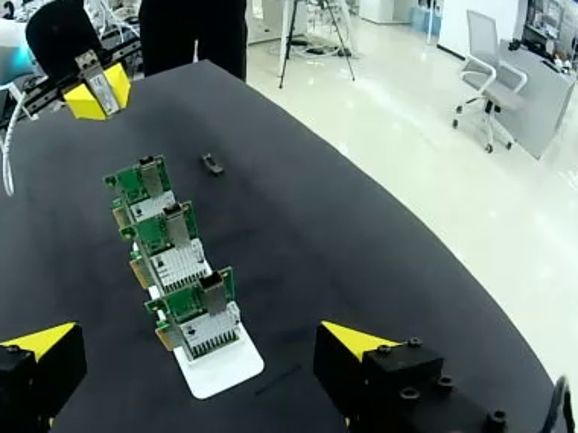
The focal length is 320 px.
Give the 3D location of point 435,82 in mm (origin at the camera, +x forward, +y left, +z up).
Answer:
(2701, -1490, 1249)

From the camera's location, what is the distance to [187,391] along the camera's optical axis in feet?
0.924

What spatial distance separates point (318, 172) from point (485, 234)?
1461mm

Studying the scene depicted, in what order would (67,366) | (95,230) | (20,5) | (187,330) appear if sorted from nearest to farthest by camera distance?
(67,366), (187,330), (95,230), (20,5)

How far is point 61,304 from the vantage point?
323 mm

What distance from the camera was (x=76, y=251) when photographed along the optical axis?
380 millimetres

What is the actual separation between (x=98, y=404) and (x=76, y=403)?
2.7 cm

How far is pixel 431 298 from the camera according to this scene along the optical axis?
36.7 centimetres

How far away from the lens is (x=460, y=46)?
336.1 cm

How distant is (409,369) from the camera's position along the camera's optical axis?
7.2 cm

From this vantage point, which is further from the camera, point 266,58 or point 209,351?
point 266,58

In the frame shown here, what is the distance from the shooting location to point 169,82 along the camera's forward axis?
0.710 metres

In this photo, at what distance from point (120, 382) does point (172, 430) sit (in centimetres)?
7.9

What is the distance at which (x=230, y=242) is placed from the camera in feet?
1.348

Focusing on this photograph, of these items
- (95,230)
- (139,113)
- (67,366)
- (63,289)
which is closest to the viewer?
(67,366)

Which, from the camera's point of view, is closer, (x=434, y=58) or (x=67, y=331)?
(x=67, y=331)

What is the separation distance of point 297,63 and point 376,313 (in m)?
2.787

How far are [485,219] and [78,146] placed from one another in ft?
6.179

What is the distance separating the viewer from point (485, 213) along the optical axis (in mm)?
1615

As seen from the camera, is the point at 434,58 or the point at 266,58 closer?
the point at 266,58

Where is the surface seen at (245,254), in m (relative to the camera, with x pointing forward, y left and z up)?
(0.400, 0.054, -0.048)

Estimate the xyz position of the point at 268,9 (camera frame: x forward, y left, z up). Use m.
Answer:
(2.779, 0.089, 2.083)

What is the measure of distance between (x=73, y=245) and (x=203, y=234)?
0.194 m
